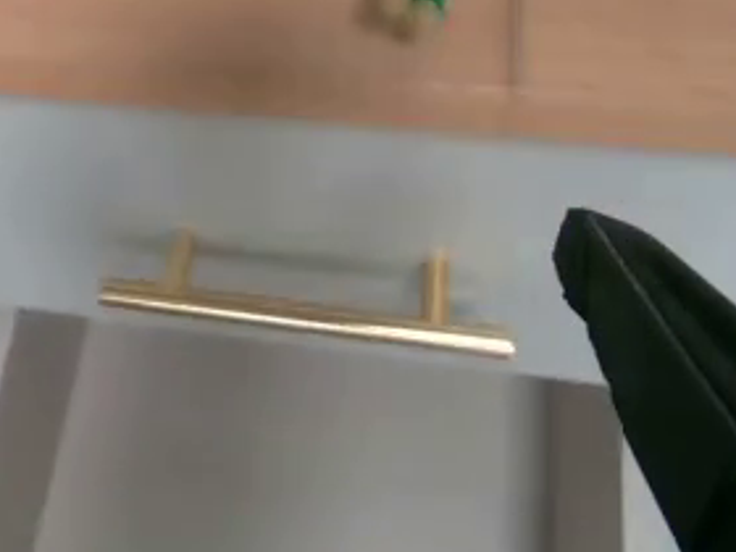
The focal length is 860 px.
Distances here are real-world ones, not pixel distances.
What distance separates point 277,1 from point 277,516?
413 mm

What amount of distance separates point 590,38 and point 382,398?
1.309ft

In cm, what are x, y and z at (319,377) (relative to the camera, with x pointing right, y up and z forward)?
(-3.5, -6.8, 58.4)

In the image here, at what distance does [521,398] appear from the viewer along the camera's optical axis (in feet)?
1.91

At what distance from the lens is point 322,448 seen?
56.8cm

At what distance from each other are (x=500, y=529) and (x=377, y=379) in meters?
0.12

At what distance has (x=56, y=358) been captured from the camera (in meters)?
0.54

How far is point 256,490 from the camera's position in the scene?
0.56 meters

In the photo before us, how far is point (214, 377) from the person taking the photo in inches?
23.02

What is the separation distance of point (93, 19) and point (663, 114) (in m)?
0.13

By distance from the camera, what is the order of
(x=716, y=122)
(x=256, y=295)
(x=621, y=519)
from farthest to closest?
(x=621, y=519), (x=256, y=295), (x=716, y=122)

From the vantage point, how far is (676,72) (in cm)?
20.2

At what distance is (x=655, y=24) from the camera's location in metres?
0.21

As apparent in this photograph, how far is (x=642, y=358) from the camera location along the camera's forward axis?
0.12m

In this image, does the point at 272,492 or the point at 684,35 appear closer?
the point at 684,35

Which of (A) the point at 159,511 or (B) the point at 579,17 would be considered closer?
(B) the point at 579,17

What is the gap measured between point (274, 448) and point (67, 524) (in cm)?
14.9

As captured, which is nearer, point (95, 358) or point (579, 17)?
point (579, 17)

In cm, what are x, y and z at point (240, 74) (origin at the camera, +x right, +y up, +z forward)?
(-3.0, 4.7, 19.8)

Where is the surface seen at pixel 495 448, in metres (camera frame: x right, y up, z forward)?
(0.076, -0.108, 0.574)

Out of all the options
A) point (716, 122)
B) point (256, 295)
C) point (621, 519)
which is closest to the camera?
point (716, 122)

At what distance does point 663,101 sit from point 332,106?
6.9 centimetres

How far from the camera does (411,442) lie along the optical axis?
0.57m
